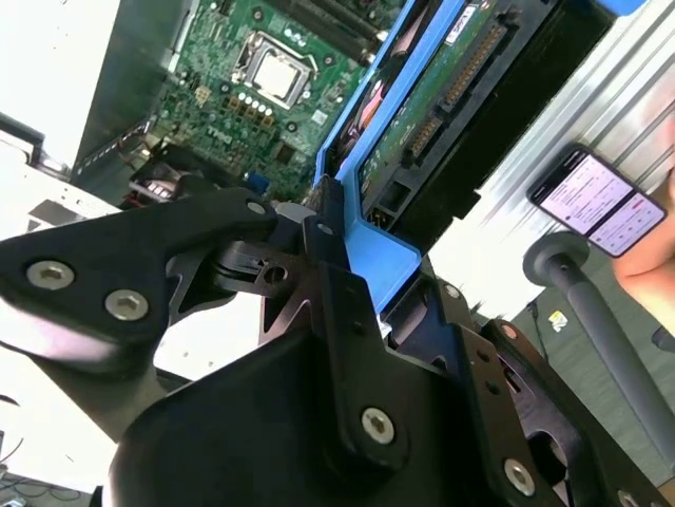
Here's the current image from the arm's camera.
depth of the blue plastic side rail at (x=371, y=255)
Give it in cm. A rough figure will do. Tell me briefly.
Approximately 13 centimeters.

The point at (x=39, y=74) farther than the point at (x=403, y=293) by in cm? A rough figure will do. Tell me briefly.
Looks like 14 centimeters.

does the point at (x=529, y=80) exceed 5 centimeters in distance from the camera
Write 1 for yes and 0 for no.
1

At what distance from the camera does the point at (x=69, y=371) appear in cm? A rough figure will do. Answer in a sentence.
The depth is 6 centimeters.

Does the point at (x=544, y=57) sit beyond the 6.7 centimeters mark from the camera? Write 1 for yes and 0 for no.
1

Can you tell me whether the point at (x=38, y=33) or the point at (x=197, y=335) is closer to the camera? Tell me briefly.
Should be the point at (x=38, y=33).

